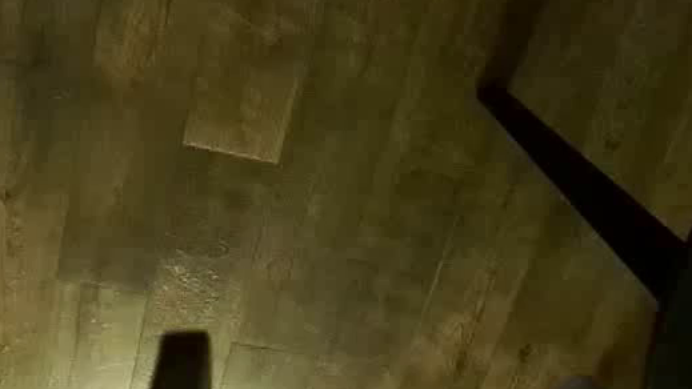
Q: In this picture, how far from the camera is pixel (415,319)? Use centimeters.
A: The depth is 148.1 cm.
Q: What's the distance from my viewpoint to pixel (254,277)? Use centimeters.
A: Around 142.1 cm.
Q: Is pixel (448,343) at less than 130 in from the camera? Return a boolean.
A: True
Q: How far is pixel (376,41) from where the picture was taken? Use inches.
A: 52.4 in or so.
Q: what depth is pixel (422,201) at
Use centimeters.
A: 141.7 cm or so.
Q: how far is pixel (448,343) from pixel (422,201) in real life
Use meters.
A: Approximately 0.240 m.
